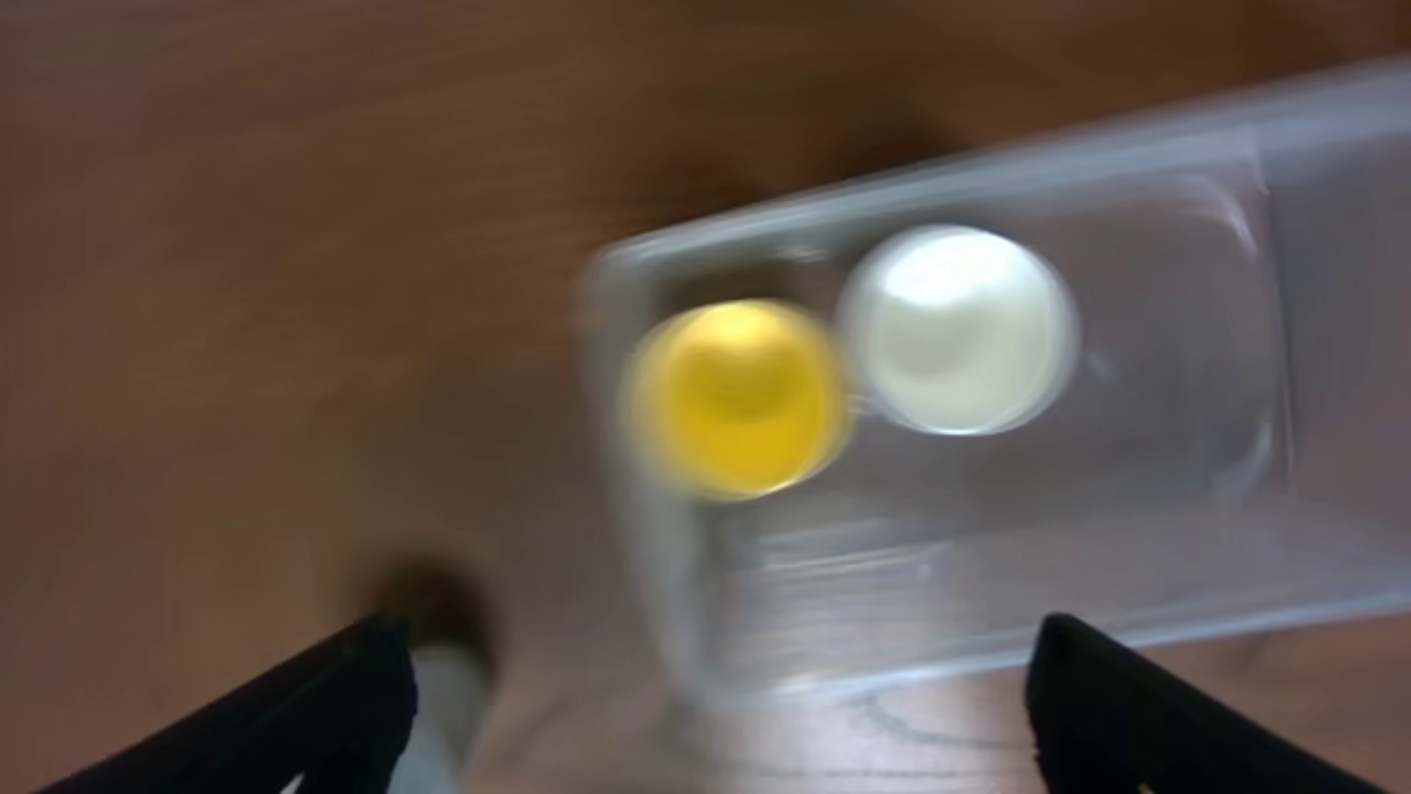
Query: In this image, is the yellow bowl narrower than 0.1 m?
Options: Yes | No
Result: Yes
